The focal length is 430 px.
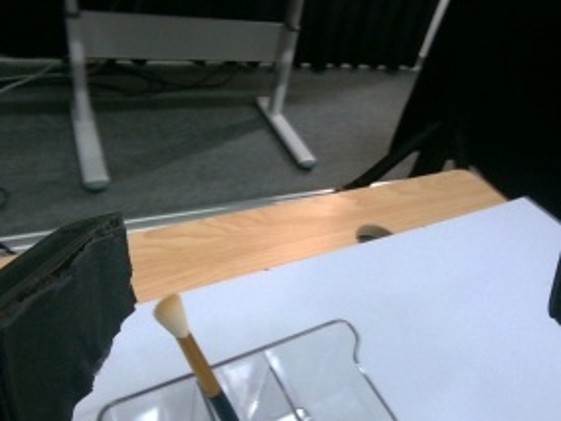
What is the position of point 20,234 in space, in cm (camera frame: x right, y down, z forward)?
(-68.7, 6.3, 116.4)

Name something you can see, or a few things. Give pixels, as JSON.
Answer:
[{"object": "brush", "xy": [196, 358]}]

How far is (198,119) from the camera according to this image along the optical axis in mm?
1752

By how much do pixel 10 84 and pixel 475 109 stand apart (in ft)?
5.59

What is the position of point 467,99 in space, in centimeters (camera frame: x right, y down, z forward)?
(61.3, -36.3, 137.9)

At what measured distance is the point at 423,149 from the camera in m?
1.54

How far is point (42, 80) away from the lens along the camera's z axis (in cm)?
174.9

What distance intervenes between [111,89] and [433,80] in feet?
4.14

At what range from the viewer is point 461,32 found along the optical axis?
1.28 metres

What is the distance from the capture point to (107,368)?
0.29m

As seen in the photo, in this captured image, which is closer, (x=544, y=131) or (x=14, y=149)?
(x=544, y=131)

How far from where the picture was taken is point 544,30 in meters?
1.18

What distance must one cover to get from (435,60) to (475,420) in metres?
1.29

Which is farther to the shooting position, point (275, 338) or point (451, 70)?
point (451, 70)

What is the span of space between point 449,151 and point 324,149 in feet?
1.63

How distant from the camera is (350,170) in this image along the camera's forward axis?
1.68 m

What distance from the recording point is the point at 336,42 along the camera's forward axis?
232.5 cm

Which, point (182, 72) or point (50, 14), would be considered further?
point (182, 72)
